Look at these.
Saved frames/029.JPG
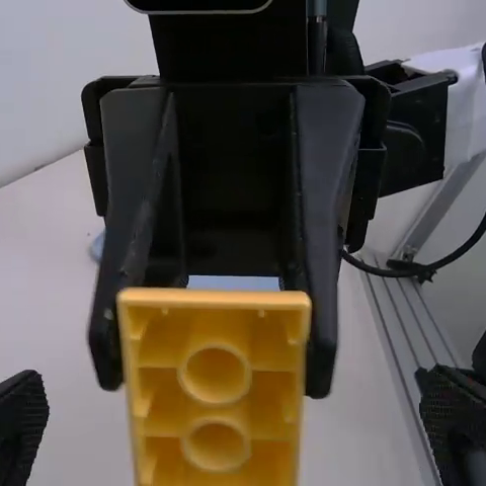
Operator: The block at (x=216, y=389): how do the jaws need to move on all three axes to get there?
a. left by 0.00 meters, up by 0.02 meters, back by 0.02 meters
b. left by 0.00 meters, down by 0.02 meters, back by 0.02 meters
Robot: a
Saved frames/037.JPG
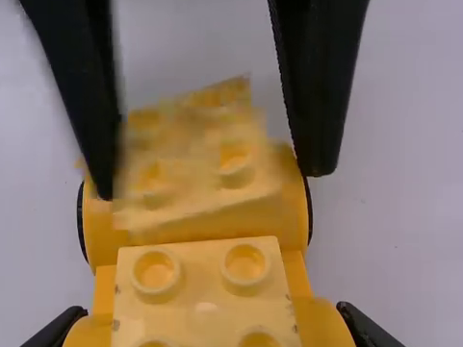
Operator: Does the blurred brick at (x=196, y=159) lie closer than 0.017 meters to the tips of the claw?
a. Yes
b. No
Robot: b
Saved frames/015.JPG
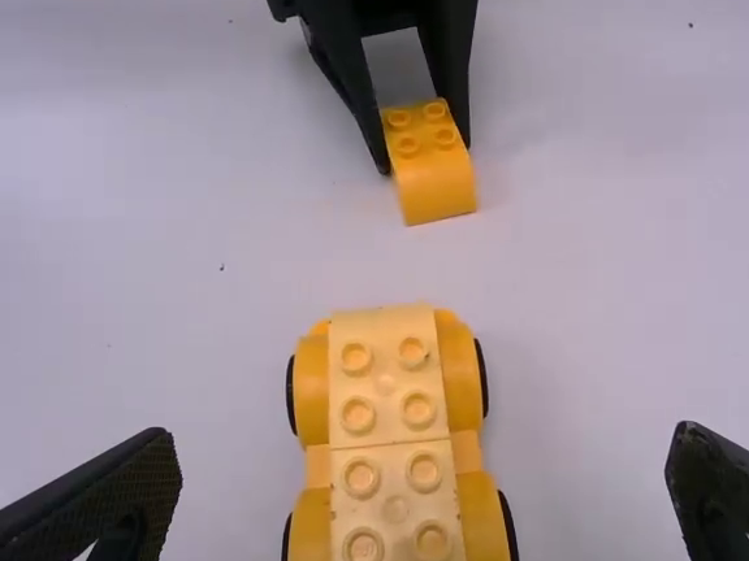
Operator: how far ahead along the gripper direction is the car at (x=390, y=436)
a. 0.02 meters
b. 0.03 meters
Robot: b
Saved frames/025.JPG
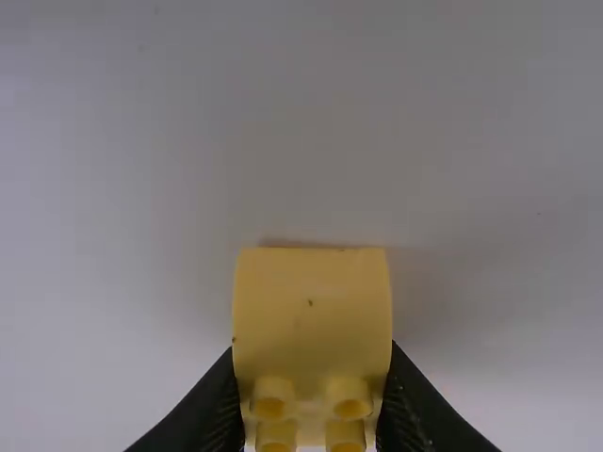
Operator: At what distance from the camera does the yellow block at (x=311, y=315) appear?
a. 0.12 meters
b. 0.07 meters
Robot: b
